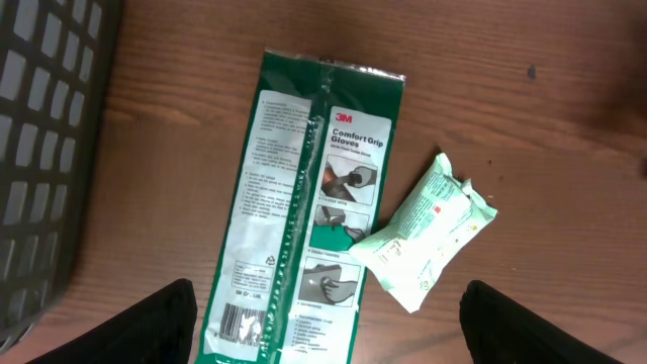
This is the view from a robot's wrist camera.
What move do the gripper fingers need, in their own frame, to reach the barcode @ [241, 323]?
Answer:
2.8 in to the left, 6.2 in down and 5.0 in forward to reach the barcode @ [241, 323].
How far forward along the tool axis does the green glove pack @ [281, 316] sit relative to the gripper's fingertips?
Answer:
About 5.2 in.
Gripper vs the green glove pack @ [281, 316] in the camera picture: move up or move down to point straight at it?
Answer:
Down from the camera's view.
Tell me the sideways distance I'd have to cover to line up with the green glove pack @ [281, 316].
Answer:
Should be 1.5 in to the left.
